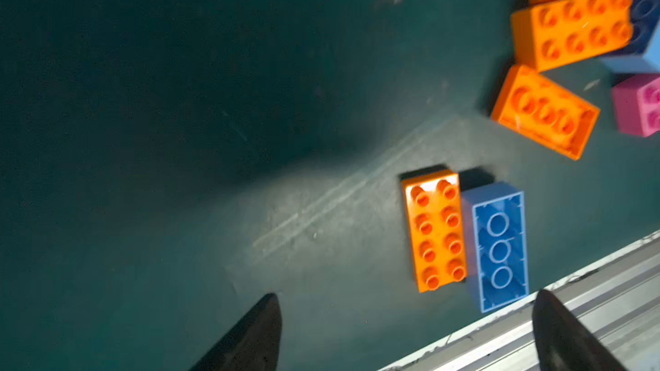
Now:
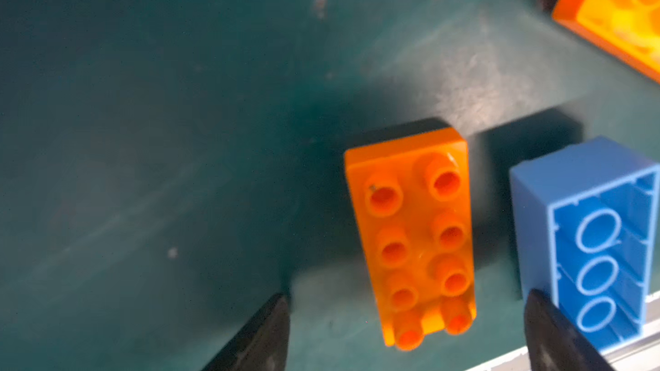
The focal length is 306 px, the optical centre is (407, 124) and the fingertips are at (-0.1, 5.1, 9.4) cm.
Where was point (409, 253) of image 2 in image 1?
[433, 230]
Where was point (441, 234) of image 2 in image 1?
[448, 220]
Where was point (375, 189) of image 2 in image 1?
[418, 196]
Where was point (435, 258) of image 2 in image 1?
[445, 234]
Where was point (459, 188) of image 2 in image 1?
[455, 195]
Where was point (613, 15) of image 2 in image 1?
[515, 117]
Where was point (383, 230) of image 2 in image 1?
[421, 217]
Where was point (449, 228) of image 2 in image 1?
[451, 216]
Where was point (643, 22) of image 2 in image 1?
[529, 119]
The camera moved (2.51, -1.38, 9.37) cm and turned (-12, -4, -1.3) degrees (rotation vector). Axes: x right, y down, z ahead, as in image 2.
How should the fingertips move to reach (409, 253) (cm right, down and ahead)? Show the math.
Same point in image 1: (433, 230)
Lens distortion: small
Corrected for the turn = (433, 230) rotated by (12, 4, 1.3) degrees = (451, 163)
Shift in y = 163 − 253 = -90 px
Pixels from centre = 163 − 124 = 39 px
Depth = (focal length × move down − pixels from centre × move ahead) ÷ shift = (306 × (-1.38) − 39 × 9.37) ÷ (-90) = (-422.28 − 365.43) ÷ (-90) = -787.71 ÷ (-90) = 8.8 cm
Right of the camera ≈ 0.1 cm
Down from the camera ≈ 3.4 cm
From the fingertips = (right, down, depth) − fingertips = (0.1, 3.4, 8.8) − (-0.1, 5.1, 9.4) = (0.2, -1.7, -0.6) cm
Is that point where the fingertips would close? maybe
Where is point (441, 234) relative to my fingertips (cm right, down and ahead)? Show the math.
Same point in image 1: (448, 220)
Lens distortion: small
Corrected for the turn = (448, 220) rotated by (12, 4, 1.3) degrees = (466, 155)
Shift in y = 155 − 234 = -79 px
Pixels from centre = 155 − 124 = 31 px
Depth = (focal length × move down − pixels from centre × move ahead) ÷ shift = (306 × (-1.38) − 31 × 9.37) ÷ (-79) = (-422.28 − 290.47) ÷ (-79) = -712.75 ÷ (-79) = 9.0 cm
Right of the camera ≈ 1.0 cm
Down from the camera ≈ 3.0 cm
From the fingertips = (right, down, depth) − fingertips = (1.0, 3.0, 9.0) − (-0.1, 5.1, 9.4) = (1.1, -2.1, -0.4) cm
Is that point where the fingertips would close? no
